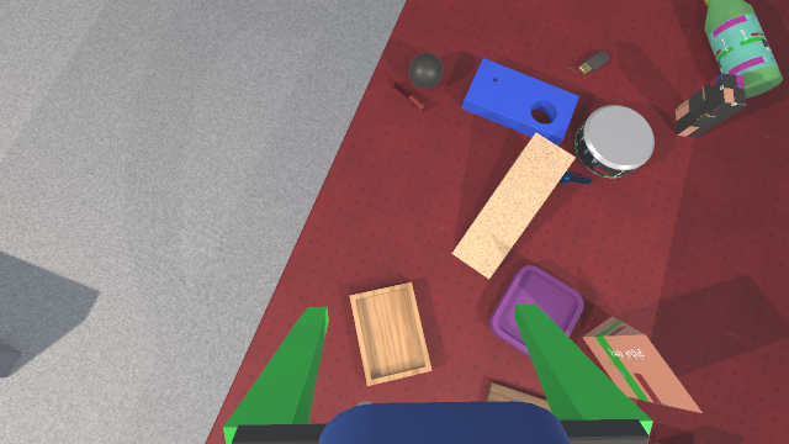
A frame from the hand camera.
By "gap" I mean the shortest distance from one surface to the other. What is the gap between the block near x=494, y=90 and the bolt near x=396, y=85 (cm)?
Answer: 4.5cm
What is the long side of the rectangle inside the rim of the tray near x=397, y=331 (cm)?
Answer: 8.5cm
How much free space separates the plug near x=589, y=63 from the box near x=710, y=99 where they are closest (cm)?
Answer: 10.7cm
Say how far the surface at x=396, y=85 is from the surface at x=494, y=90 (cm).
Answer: 12.3cm
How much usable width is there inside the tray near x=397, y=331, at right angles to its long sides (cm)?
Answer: 5.9cm
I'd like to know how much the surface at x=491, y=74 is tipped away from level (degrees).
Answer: 3 deg
